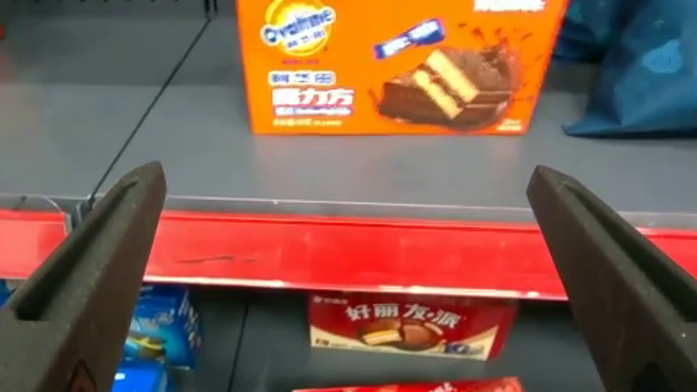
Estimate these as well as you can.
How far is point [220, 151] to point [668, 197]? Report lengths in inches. Approximately 10.2 inches.
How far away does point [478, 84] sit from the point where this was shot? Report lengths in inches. Estimated at 11.5 inches.
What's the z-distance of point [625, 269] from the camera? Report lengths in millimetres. Estimated at 91 millimetres.
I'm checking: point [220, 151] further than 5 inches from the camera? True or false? true
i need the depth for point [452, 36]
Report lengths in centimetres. Approximately 27.3 centimetres.
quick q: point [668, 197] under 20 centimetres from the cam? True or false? false
